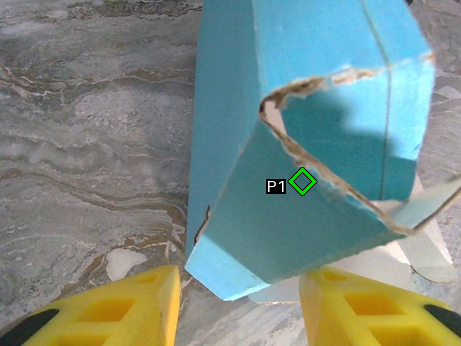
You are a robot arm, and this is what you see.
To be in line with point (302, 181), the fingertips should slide 0.012 m right.
